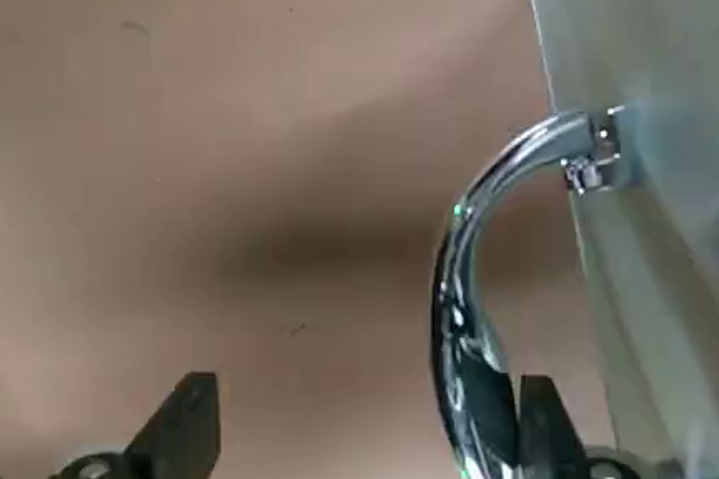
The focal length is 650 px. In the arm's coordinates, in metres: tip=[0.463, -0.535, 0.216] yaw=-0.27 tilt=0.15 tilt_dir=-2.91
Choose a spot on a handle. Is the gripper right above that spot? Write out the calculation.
Handle: pixel (580, 143)
Where the gripper would land: (447, 201)
Error right in the image ≈ 0.052 m
Error up in the image ≈ 0.056 m
Image right, in the arm's axes = (cos(yaw), sin(yaw)) = (cos(-0.27), sin(-0.27)) = (0.964, -0.267)
Image up, in the arm's axes = (-sin(yaw), cos(yaw)) = (0.267, 0.964)
Move = error right × image right + error up × image up = 0.052 × (0.964, -0.267) + 0.056 × (0.267, 0.964) = (0.065, 0.040) m
Target = tip + move = (0.463, -0.535) + (0.065, 0.040) = (0.528, -0.495) m
Distance to move = √(0.065² + 0.040²) = 0.076 m
Lined up (within 0.02 m)? 0.076 ≥ 0.02, so no
